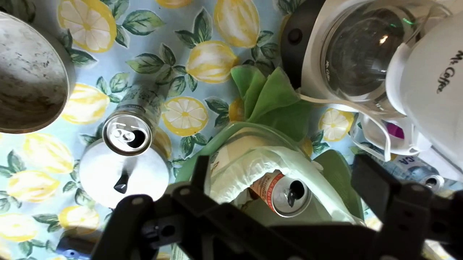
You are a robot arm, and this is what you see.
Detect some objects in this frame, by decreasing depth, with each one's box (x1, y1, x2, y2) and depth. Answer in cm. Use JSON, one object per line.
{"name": "metal pot lid", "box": [79, 139, 170, 208], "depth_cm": 46.5}
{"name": "green cloth", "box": [231, 65, 313, 142], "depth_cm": 42.5}
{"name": "white coffee maker", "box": [281, 0, 463, 160], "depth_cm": 40.5}
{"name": "round metal pan", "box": [0, 12, 76, 134], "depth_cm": 40.0}
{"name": "soda can", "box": [250, 170, 312, 217], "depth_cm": 31.0}
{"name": "soda can", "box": [102, 84, 165, 156], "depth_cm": 30.3}
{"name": "white plastic bag", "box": [209, 146, 357, 224], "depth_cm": 28.8}

